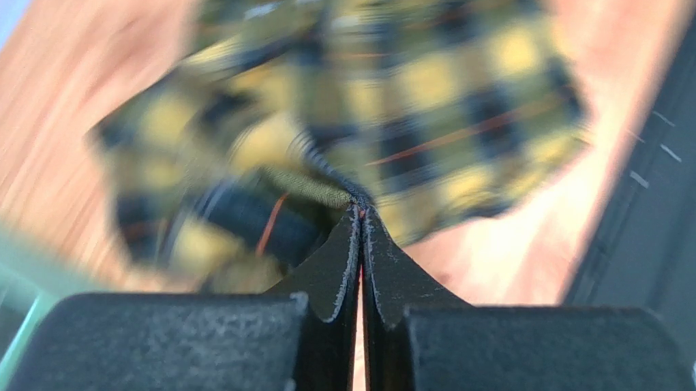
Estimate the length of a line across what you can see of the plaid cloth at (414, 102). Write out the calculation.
Actual span ≈ 50.6 cm
Edges: (127, 102), (579, 102)
Apparent span = 579 − 127 = 452 px
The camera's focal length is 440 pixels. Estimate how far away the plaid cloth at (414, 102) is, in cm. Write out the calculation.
Distance = focal length × actual span ÷ apparent span = 440 × 50.6 ÷ 452 = 49.3 cm
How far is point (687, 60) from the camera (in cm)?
47.7
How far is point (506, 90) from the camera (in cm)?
48.5
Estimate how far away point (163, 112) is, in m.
0.50
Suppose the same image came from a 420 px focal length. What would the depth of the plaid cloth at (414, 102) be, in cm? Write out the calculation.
Distance = focal length × actual span ÷ apparent span = 420 × 50.6 ÷ 452 = 47.0 cm
